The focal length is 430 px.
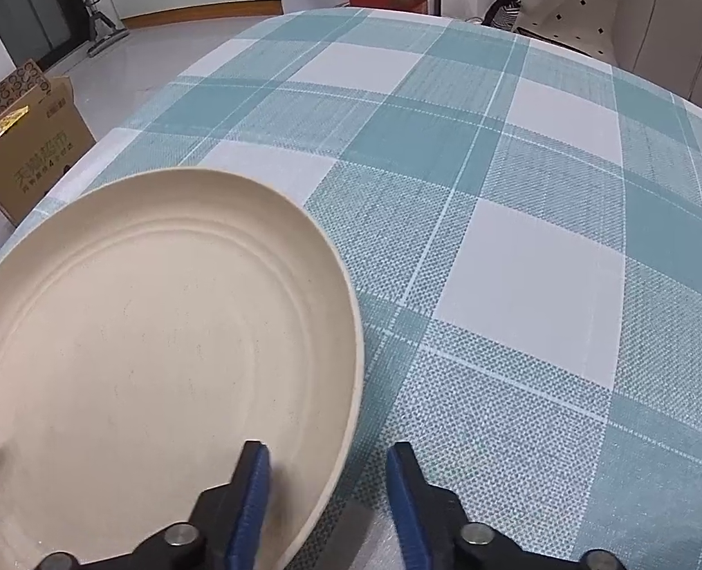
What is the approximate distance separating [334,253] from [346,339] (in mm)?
30

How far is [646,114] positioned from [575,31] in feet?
5.630

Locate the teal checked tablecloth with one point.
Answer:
(549, 233)

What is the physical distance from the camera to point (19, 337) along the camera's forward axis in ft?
0.505

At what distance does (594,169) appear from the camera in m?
0.202

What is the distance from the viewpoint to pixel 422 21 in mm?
331

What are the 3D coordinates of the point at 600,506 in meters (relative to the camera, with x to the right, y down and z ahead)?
(0.085, 0.069, 0.109)

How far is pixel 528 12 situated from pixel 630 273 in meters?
1.914

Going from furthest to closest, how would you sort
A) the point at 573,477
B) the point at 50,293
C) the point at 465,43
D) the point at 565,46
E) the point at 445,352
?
the point at 565,46
the point at 465,43
the point at 50,293
the point at 445,352
the point at 573,477

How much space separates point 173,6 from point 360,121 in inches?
86.24

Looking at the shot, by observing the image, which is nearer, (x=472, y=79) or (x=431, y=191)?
(x=431, y=191)

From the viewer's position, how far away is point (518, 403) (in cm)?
13.3

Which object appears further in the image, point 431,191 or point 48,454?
point 431,191

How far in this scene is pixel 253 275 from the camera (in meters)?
0.162

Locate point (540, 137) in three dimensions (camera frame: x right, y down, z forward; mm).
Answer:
(109, -88, 218)

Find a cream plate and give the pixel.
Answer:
(141, 357)

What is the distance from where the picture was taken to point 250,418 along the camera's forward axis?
131 mm

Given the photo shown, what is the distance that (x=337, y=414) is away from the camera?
115 millimetres

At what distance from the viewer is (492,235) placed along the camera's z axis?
176 millimetres
